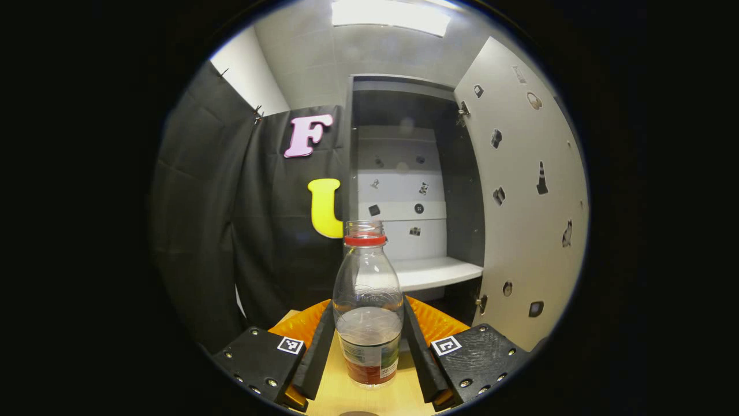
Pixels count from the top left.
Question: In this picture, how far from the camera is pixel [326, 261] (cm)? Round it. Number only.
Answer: 84

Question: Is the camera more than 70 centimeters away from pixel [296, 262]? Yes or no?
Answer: yes

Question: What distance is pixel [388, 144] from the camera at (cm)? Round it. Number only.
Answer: 71

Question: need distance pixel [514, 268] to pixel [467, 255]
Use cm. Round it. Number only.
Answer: 22

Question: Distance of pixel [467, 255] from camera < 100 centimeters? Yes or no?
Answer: yes

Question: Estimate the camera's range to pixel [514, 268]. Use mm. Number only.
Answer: 269

